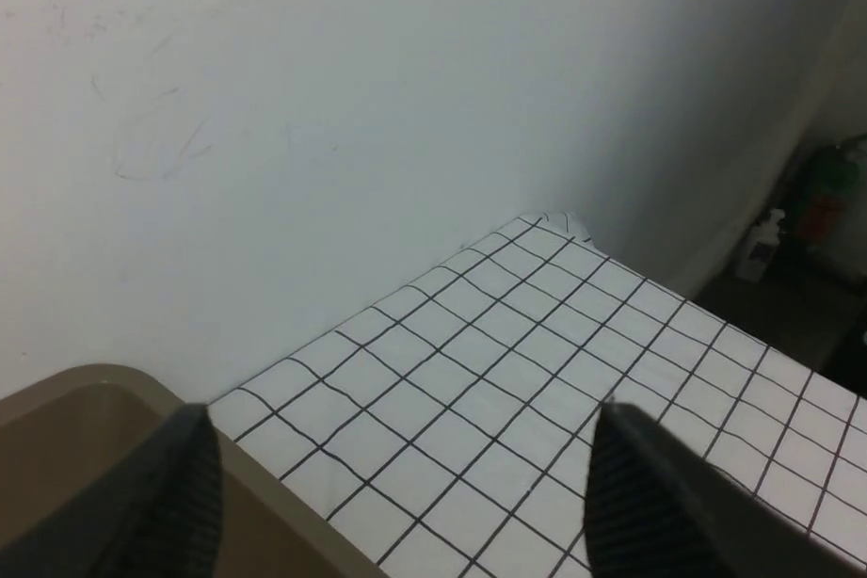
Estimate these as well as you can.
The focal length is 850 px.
The physical length of the fire extinguisher comes to roughly 32 cm.
Along the camera's viewing axis, the fire extinguisher is 219 cm out.
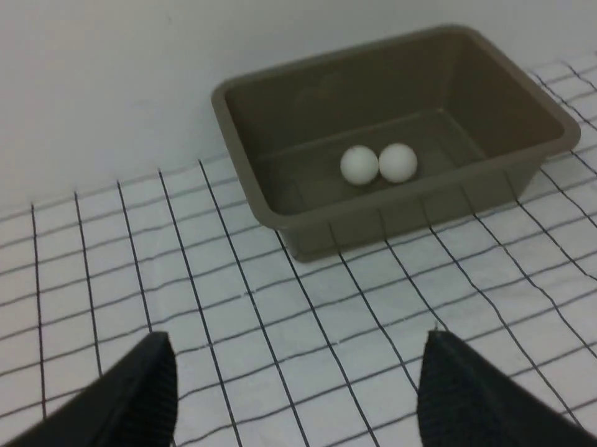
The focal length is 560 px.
The physical length of the box comes to roughly 29 cm.
Along the camera's viewing axis, the box is 64 cm out.
